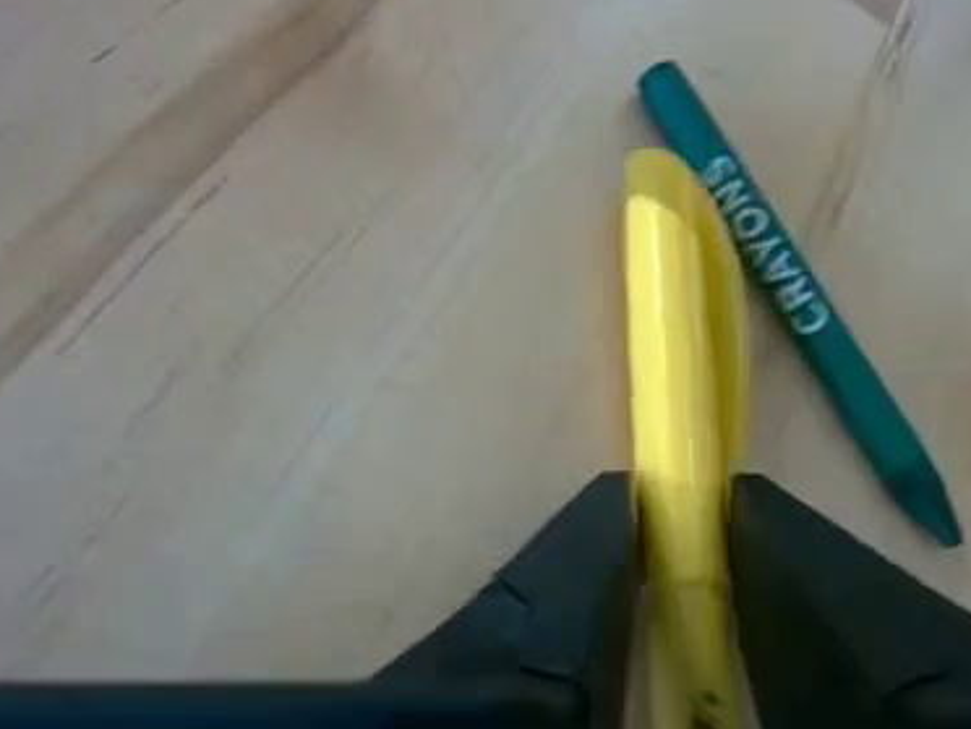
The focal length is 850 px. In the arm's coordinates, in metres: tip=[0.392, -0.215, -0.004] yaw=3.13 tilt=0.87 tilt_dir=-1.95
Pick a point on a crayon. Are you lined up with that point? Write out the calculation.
Crayon: pixel (800, 299)
Where the gripper would land if it went straight down: (682, 522)
Error right in the picture ≈ 0.015 m
Error up in the picture ≈ 0.031 m
Picture right, in the arm's axes = (cos(yaw), sin(yaw)) = (cos(3.13), sin(3.13)) = (-1.000, 0.012)
Picture up, in the arm's axes = (-sin(yaw), cos(yaw)) = (-0.012, -1.000)
Move = error right × picture right + error up × picture up = 0.015 × (-1.000, 0.012) + 0.031 × (-0.012, -1.000) = (-0.015, -0.031) m
Target = tip + move = (0.392, -0.215) + (-0.015, -0.031) = (0.377, -0.246) m
Distance to move = √((-0.015)² + (-0.031)²) = 0.034 m
Lined up (within 0.02 m)? 0.034 ≥ 0.02, so no
